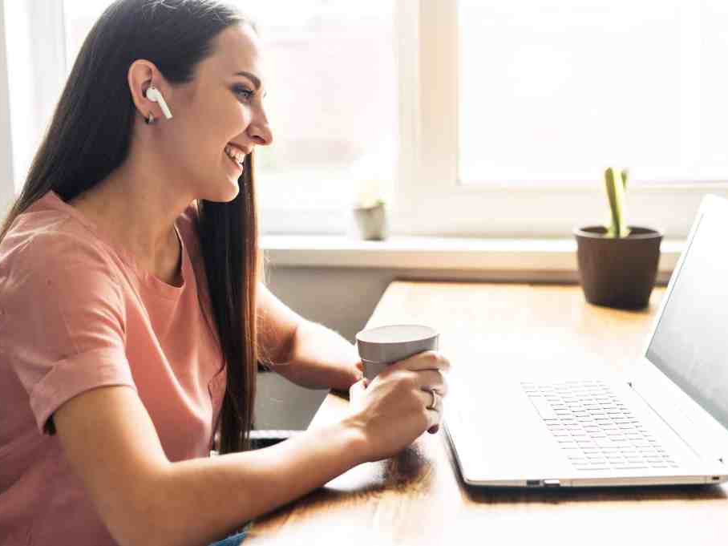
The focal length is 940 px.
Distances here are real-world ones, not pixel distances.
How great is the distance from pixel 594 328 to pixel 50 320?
945mm

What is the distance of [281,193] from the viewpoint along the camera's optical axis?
220cm

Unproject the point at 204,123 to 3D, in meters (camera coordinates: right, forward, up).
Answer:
(-0.20, 1.16, 0.18)

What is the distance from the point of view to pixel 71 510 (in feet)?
3.40

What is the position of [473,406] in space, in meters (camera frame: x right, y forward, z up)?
(0.13, 1.12, -0.16)

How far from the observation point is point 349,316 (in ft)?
6.67

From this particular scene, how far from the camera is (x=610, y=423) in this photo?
41.0 inches

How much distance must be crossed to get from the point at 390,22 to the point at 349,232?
0.48 m

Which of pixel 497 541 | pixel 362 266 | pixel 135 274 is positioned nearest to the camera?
pixel 497 541

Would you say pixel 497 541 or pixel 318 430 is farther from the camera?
pixel 318 430

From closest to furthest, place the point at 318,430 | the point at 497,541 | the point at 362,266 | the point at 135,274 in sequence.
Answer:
the point at 497,541, the point at 318,430, the point at 135,274, the point at 362,266

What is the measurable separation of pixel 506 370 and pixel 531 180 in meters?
0.90

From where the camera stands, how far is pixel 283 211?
2198mm

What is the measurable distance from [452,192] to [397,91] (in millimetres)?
256

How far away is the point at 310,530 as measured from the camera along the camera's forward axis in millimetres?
823

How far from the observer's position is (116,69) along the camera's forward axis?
3.65ft

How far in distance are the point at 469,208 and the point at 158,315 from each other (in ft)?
3.53

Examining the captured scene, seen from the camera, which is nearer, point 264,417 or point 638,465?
point 638,465

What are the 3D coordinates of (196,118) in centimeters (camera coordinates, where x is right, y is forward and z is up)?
(-20, 115, 19)

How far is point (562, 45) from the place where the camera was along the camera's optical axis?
80.2 inches

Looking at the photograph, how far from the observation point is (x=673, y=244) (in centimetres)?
196

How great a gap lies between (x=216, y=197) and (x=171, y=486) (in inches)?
18.7

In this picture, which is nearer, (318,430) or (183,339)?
(318,430)
